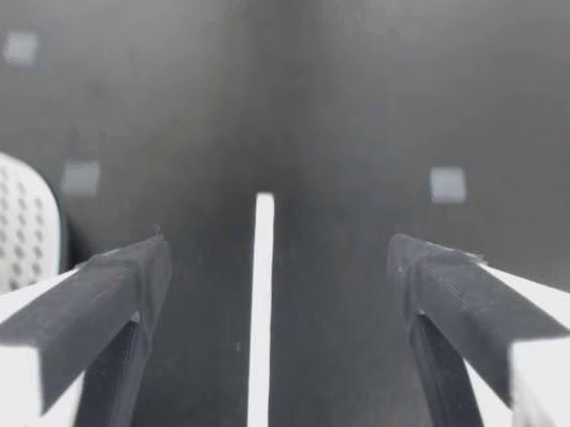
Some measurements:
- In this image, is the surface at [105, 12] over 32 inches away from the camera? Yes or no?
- no
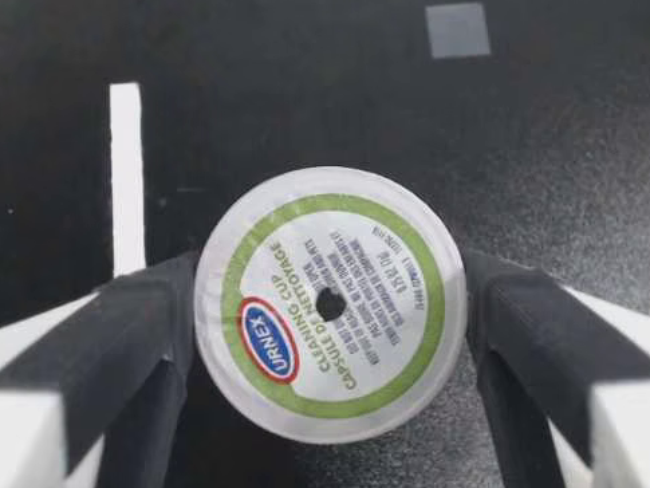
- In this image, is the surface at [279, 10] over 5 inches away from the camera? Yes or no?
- yes
